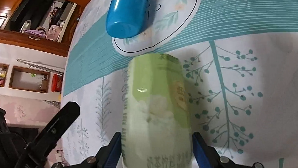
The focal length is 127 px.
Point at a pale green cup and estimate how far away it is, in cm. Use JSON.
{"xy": [156, 122], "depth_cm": 8.9}
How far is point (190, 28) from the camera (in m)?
0.14
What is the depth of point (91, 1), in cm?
49.3
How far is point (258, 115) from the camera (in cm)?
9.1
